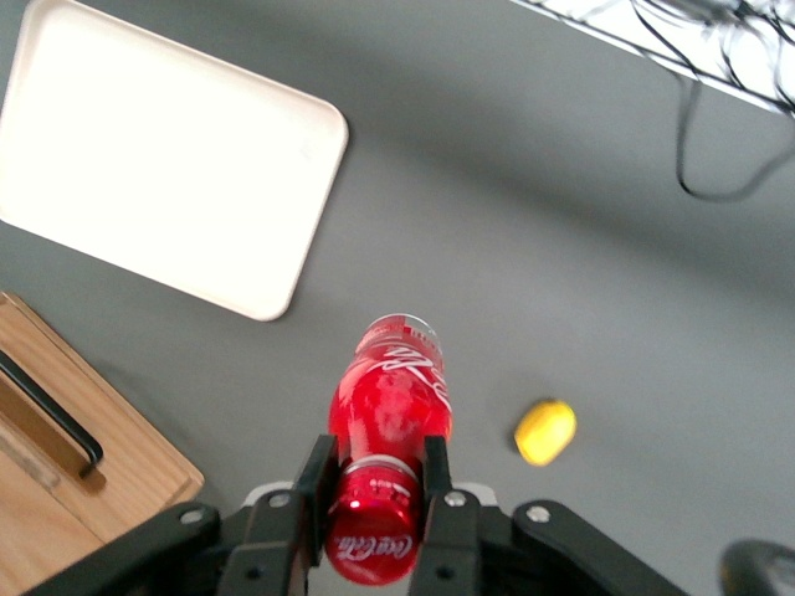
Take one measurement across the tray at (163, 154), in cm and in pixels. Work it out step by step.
Real size ≈ 27.1 cm
Edge pixels: (115, 264), (198, 51)
Apparent size = √((198 - 115)² + (264 - 51)²) = 229 px
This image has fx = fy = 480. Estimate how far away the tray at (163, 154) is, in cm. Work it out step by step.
Depth = focal length · real size / apparent size = 480 · 27.1 / 229 = 56.8 cm
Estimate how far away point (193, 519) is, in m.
0.102
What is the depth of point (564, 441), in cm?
56.7
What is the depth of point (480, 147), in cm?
55.4
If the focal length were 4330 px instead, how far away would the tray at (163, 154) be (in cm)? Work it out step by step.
Depth = focal length · real size / apparent size = 4330 · 27.1 / 229 = 512.4 cm
